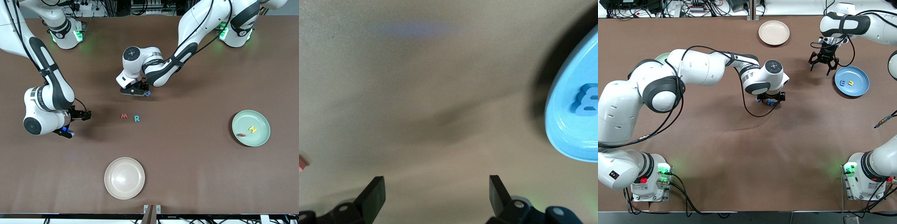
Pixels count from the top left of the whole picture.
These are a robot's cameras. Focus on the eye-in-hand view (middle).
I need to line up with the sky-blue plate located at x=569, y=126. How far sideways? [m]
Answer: Right 0.148 meters.
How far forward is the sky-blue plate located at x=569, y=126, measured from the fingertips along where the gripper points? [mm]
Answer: Roughly 44 millimeters.
